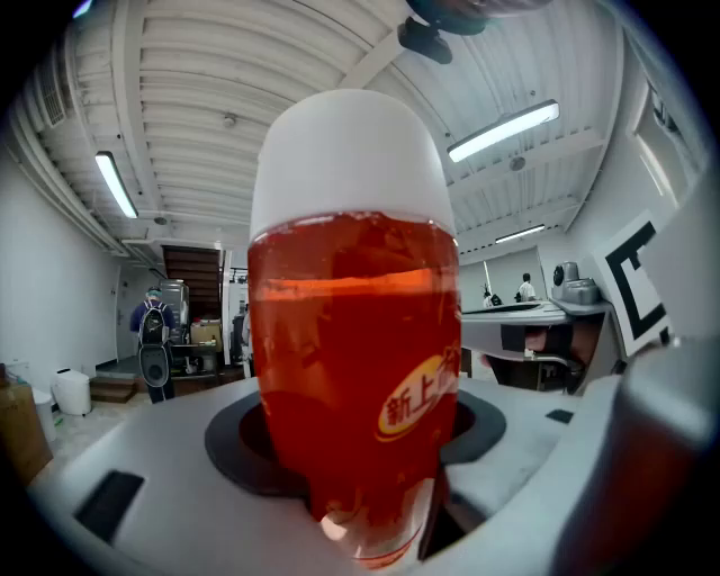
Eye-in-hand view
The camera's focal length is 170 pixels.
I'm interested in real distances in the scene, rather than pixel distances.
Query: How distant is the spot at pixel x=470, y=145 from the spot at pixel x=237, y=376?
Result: 4.627 metres
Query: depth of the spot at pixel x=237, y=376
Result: 2.558 metres
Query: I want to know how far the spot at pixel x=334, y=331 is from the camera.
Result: 0.044 metres
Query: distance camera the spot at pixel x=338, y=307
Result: 0.044 metres
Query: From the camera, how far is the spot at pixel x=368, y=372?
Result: 0.043 metres
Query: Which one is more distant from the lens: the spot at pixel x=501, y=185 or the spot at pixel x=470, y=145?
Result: The spot at pixel x=501, y=185
